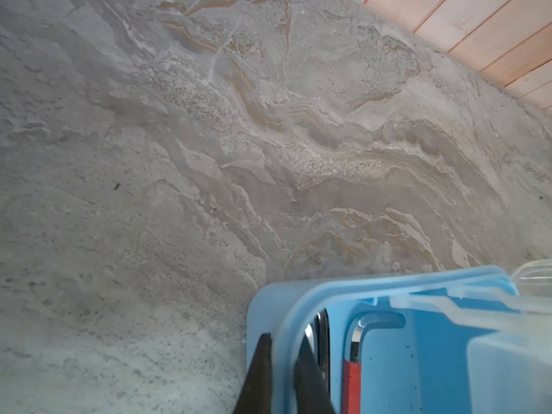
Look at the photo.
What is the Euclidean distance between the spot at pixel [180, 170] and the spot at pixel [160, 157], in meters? 0.012 m
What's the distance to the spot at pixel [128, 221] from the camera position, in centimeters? 12.9 cm
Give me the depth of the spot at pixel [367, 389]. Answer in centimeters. 16.2 cm
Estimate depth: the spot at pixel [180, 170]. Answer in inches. 5.6 in
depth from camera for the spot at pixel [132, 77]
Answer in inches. 5.6 in
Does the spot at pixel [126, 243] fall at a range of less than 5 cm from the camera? no
